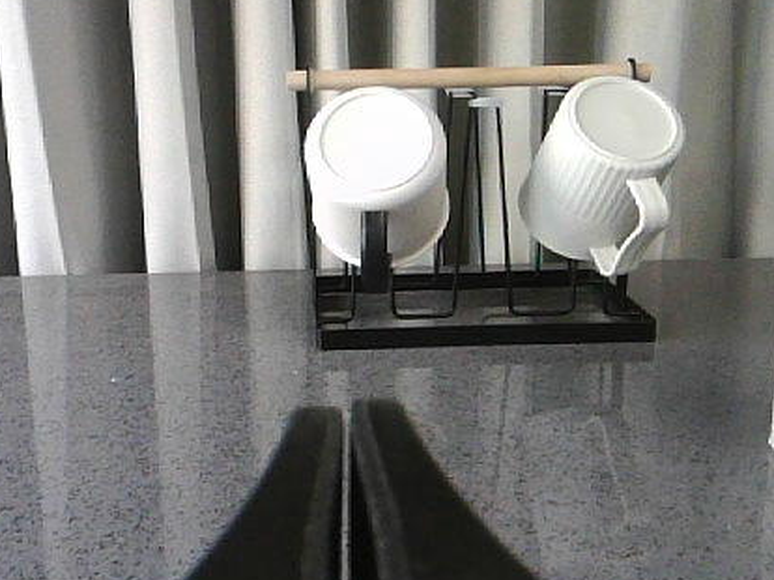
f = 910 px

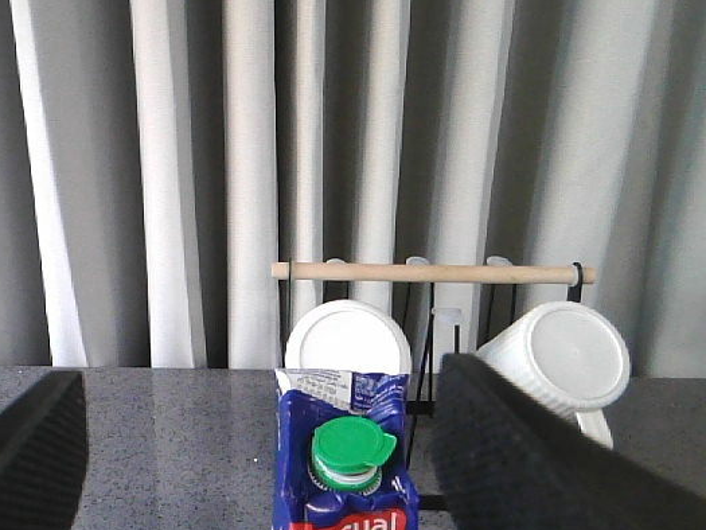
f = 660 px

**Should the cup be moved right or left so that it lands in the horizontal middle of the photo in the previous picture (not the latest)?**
Left

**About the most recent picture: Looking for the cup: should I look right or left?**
Right

